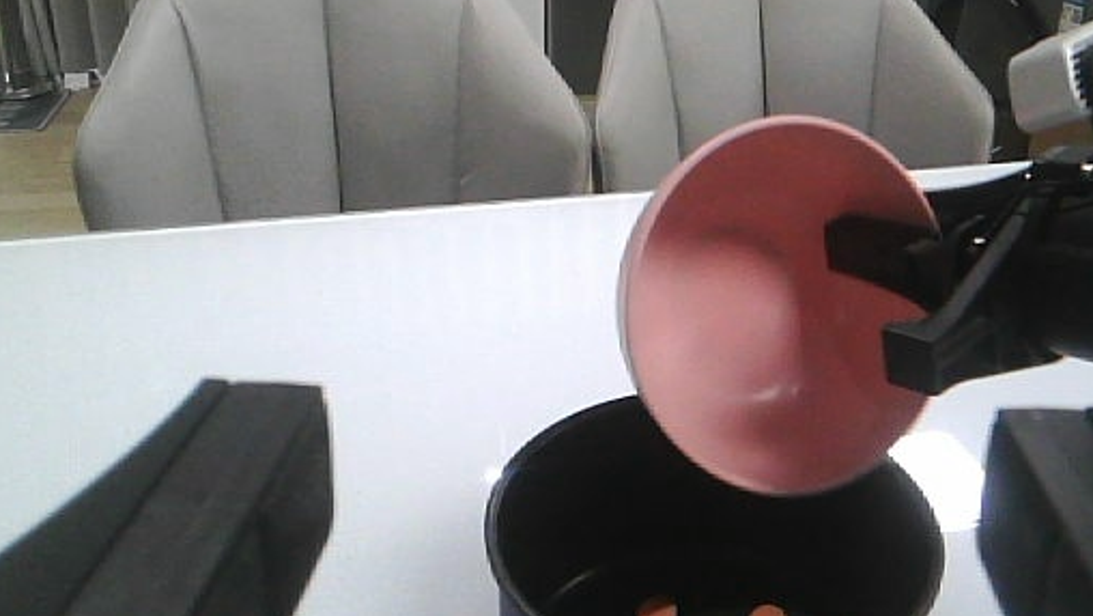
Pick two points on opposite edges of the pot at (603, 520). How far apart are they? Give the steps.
Actual size: about 14.8 cm
Opposite edges: (500, 590), (934, 590)
Size in pixels = 934 - 500 = 434 px
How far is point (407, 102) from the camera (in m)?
1.138
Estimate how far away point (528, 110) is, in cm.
111.1
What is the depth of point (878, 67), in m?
1.266
